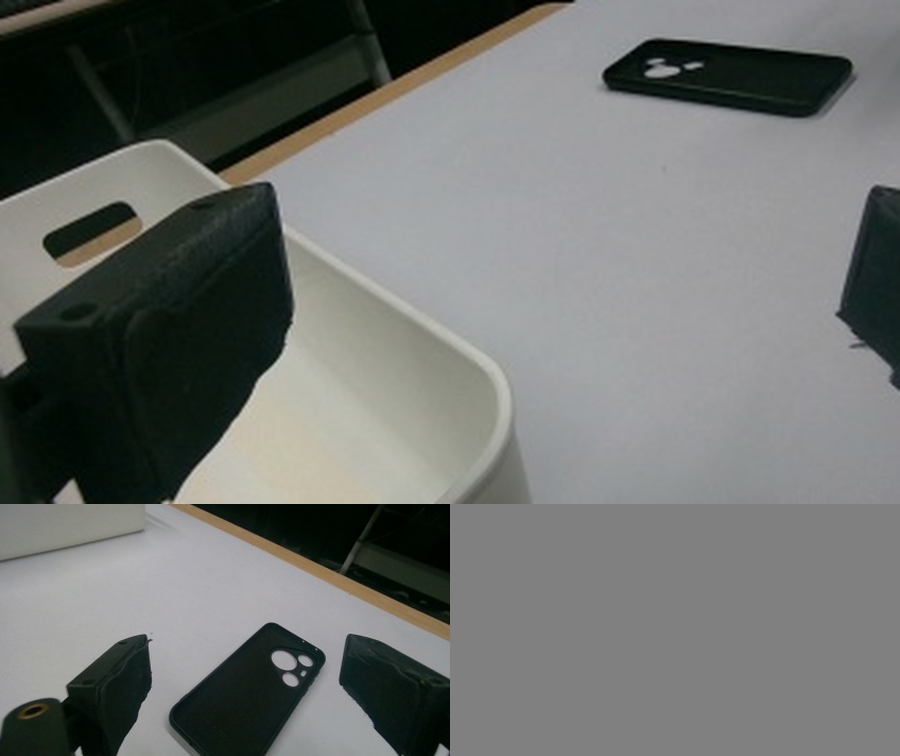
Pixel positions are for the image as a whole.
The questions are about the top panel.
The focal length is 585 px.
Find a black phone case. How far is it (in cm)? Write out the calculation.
Pixel: (728, 75)
Endpoints: (612, 65), (838, 89)
Span in the image = √((838 - 612)² + (89 - 65)²) = 227 px
True span ≈ 17.2 cm
Distance = focal length · true span / span in the image = 585 · 17.2 / 227 = 44.3 cm
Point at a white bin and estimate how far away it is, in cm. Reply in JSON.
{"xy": [400, 446], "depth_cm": 21.7}
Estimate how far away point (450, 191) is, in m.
0.384
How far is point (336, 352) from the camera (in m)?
0.218
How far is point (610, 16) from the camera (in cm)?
61.1
